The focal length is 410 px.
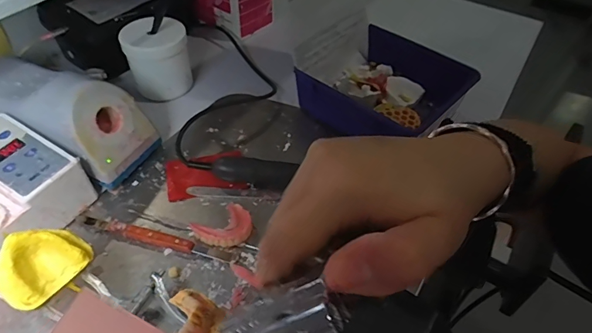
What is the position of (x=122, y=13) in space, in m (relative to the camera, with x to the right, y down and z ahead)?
(-0.234, -0.207, 0.552)

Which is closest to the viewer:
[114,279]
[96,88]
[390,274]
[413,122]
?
[390,274]

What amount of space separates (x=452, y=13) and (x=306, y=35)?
339 millimetres

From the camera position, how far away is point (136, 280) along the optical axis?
14.52 inches

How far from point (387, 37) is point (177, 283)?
403 millimetres

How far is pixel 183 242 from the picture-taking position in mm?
385

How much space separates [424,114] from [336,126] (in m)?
0.120

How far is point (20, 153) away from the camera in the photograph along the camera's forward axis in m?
0.385

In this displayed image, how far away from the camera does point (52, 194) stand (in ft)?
1.246

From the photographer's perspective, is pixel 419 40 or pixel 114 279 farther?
pixel 419 40

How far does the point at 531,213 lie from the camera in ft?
1.094

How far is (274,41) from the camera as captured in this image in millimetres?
607

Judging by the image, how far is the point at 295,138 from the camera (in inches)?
19.34

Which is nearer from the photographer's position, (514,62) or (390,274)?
(390,274)

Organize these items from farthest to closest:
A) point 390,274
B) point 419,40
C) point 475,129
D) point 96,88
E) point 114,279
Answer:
point 419,40
point 96,88
point 114,279
point 475,129
point 390,274

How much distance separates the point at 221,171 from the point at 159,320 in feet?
0.517

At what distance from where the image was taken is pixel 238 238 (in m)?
0.384

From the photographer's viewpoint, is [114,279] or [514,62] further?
[514,62]

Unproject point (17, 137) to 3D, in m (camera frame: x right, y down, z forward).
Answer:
(-0.270, -0.028, 0.396)

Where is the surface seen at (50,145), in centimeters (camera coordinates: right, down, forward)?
(-23.8, -2.1, 39.7)

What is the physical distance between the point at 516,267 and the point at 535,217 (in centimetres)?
23.8

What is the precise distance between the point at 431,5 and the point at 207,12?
1.339 feet

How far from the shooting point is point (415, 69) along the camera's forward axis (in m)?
0.527
